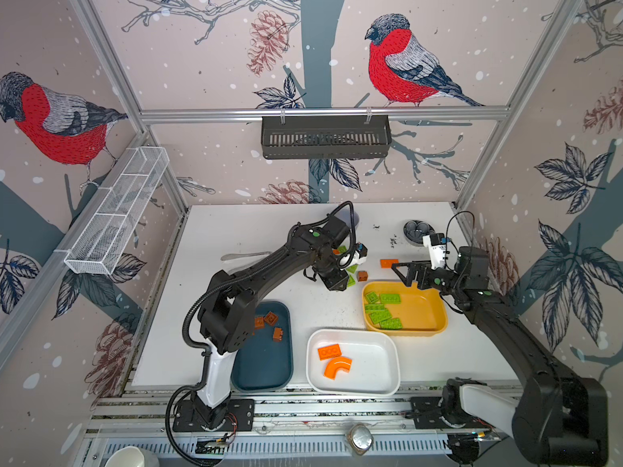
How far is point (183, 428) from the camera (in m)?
0.725
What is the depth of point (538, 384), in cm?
41.1
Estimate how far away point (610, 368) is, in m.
0.646
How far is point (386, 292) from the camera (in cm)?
96.8
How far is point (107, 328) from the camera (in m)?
0.824
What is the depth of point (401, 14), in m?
0.796
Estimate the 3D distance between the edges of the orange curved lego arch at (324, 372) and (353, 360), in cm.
8.9
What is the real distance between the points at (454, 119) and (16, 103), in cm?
119.0
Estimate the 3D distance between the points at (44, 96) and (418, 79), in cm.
99.0
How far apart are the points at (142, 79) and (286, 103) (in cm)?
45.7
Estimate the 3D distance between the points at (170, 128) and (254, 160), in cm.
31.1
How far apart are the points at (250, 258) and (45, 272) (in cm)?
57.4
